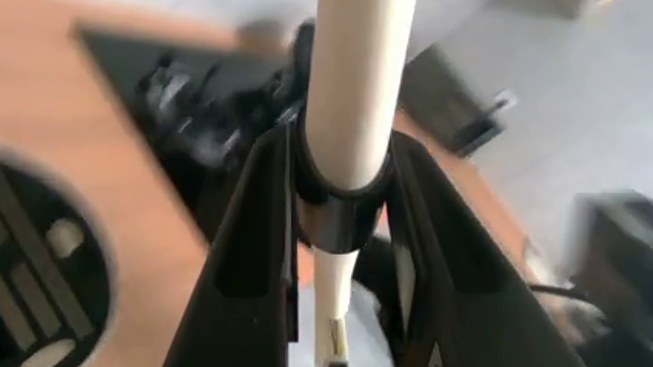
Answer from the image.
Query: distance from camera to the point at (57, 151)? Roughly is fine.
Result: 58 cm.
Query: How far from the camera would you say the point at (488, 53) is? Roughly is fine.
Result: 170 cm.
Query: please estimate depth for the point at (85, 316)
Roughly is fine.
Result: 26 cm.
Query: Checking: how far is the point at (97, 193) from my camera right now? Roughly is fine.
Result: 59 cm.
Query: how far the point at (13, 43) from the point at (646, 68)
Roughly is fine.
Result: 161 cm.
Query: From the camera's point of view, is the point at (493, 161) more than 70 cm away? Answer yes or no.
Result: Yes.
